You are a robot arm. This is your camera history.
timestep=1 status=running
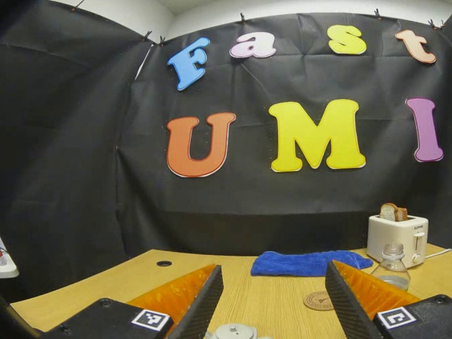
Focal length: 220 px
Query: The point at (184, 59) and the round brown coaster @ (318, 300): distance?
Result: 125.1 centimeters.
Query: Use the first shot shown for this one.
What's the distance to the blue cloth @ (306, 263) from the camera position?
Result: 53.0 centimeters.
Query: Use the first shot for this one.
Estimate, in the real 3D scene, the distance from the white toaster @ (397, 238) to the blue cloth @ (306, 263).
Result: 27.3 centimeters.
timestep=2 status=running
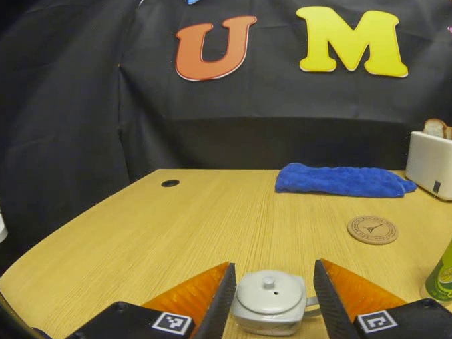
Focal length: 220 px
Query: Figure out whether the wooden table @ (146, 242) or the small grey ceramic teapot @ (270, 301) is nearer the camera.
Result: The small grey ceramic teapot.
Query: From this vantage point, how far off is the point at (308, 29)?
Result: 49.6 centimeters.
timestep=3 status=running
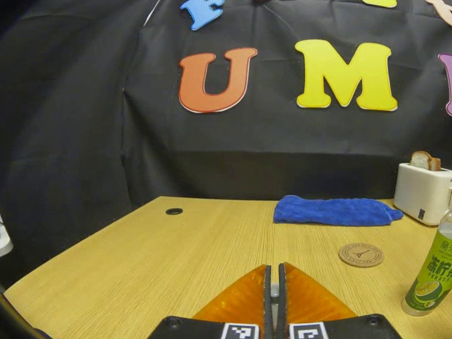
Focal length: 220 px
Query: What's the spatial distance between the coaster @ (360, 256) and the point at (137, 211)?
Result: 64.2 centimeters.
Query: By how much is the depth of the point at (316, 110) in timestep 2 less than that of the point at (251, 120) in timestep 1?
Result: 25.4 centimeters.
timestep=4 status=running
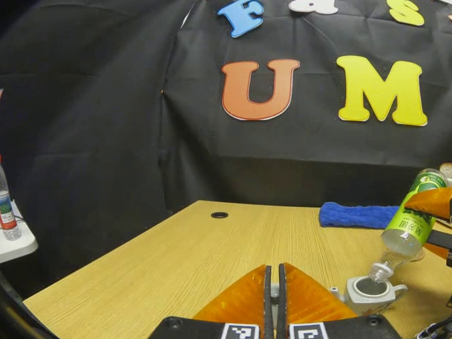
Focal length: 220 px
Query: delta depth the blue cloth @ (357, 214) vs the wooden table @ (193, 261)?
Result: 15.6 centimeters.
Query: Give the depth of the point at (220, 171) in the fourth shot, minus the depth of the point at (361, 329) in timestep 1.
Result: 76.8 centimeters.
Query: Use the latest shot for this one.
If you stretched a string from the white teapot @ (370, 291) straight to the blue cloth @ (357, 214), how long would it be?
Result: 42.3 centimeters.
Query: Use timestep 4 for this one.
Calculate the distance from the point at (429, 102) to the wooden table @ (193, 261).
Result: 91.9 centimeters.
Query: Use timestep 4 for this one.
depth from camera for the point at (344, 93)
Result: 62.0 centimeters.
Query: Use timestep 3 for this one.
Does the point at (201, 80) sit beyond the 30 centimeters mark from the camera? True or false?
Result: True.
